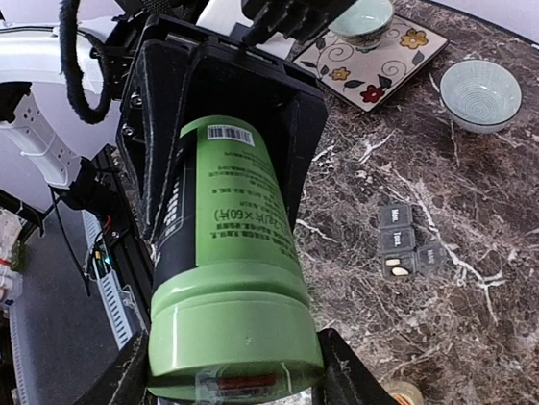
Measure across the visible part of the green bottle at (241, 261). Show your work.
Actual span ≈ 4.3 cm
Endpoints: (158, 261), (298, 261)
Apparent span = 298 − 158 = 140 px
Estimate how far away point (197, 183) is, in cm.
11.0
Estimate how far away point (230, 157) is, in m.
0.12
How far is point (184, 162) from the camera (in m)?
0.12
